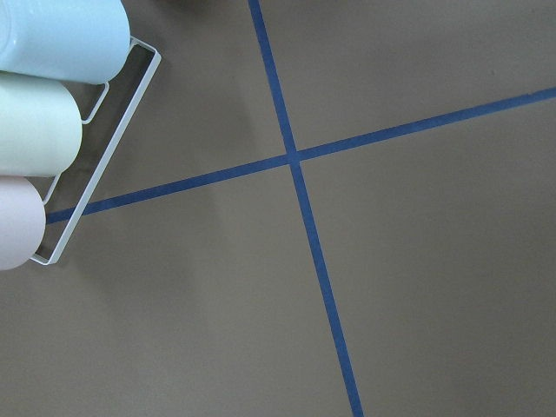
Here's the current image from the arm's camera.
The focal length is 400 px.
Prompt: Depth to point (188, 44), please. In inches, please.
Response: roughly 15.4 in

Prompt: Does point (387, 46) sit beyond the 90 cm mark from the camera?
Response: no

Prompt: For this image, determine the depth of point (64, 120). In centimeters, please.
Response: roughly 29.2 cm

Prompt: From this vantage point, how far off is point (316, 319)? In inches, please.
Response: roughly 15.2 in

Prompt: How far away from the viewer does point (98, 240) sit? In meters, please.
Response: roughly 0.390 m

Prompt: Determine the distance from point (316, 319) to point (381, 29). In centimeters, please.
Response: roughly 28.6 cm

